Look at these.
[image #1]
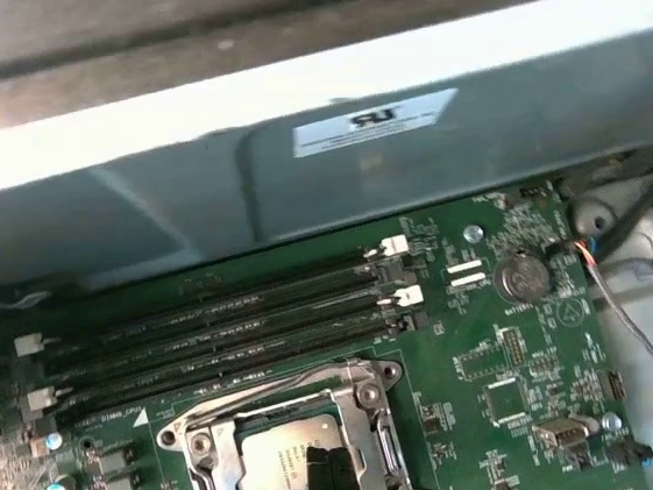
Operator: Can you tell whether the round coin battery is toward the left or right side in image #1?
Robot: right
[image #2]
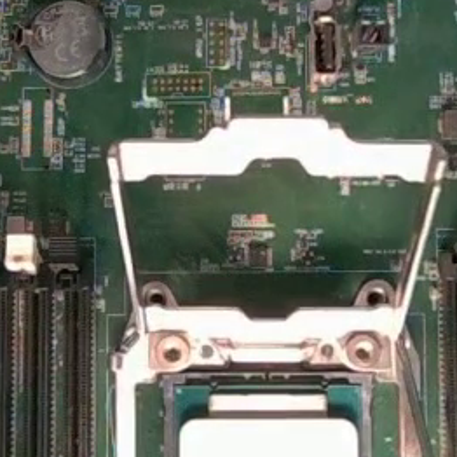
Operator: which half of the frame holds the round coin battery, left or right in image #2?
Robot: left
